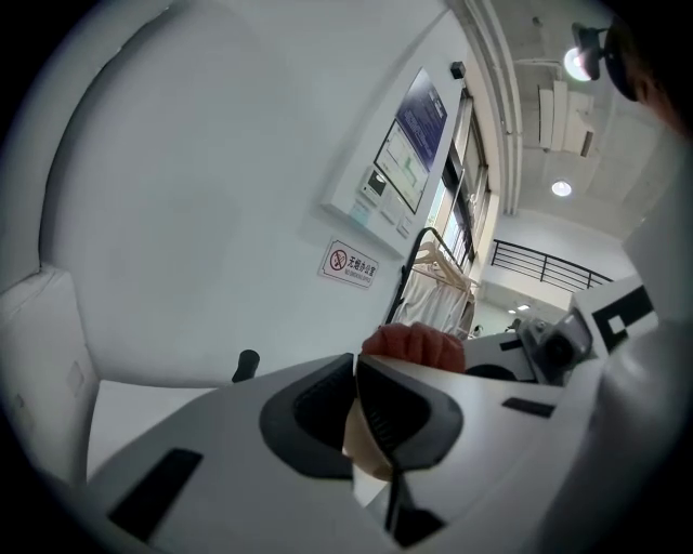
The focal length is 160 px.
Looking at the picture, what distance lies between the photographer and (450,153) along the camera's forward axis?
4.040ft

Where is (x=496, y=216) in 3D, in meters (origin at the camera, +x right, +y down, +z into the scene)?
(3.662, -1.488, 3.165)

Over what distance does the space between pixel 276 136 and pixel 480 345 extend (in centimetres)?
47.4

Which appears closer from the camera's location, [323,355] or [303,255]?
[303,255]

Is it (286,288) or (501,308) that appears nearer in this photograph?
(286,288)

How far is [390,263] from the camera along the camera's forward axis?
0.669 meters

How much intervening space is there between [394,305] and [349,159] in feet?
2.001

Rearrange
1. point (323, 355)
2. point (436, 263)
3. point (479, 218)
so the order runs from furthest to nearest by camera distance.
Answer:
1. point (479, 218)
2. point (436, 263)
3. point (323, 355)

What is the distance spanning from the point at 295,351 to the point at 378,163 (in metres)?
0.634

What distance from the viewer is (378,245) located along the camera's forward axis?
23.12 inches

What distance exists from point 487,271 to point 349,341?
510.7 cm

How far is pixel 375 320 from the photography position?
717 millimetres

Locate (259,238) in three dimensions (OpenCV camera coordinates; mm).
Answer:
(-205, -84, 334)

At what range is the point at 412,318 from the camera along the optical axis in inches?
40.56

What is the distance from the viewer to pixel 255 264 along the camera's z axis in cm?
34.4

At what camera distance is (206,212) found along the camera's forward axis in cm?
24.3

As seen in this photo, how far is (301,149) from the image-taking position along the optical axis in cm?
32.4

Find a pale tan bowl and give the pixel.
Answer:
(363, 448)
